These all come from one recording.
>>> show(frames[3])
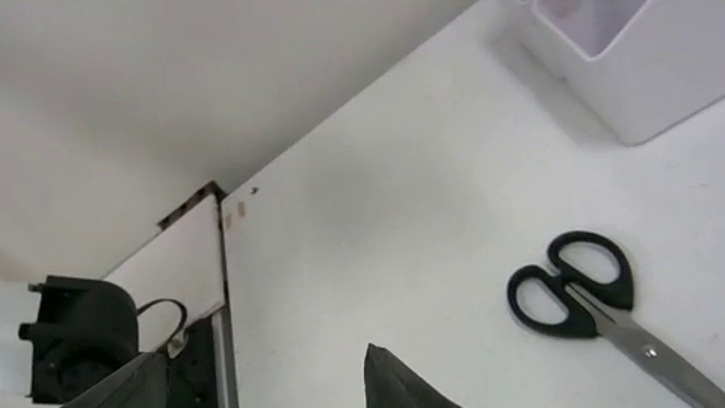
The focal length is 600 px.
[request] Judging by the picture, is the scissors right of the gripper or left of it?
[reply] Right.
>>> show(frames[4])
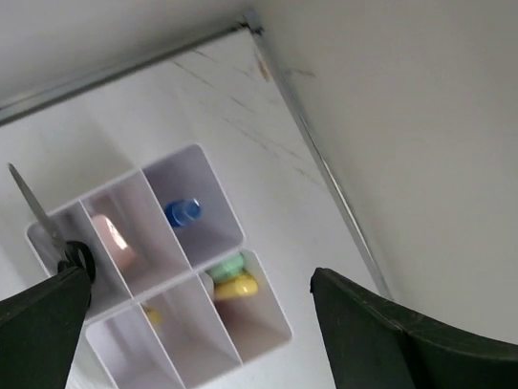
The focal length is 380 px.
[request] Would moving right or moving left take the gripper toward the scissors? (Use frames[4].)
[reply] Left.
